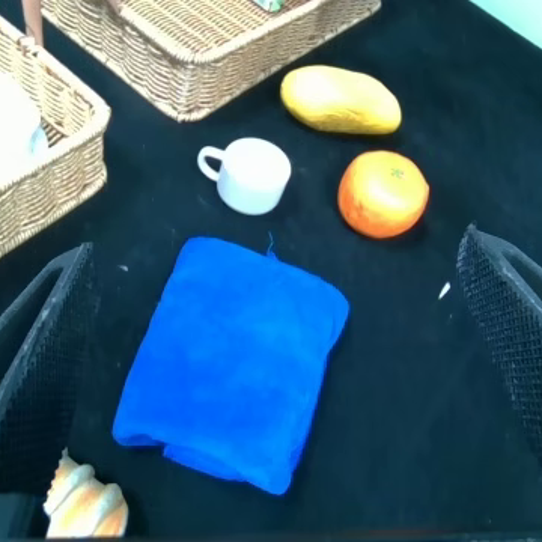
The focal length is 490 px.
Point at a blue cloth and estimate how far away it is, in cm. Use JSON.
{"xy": [220, 396], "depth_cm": 28.0}
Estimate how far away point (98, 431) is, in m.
0.29
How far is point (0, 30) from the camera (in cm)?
36.5
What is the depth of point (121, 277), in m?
0.35
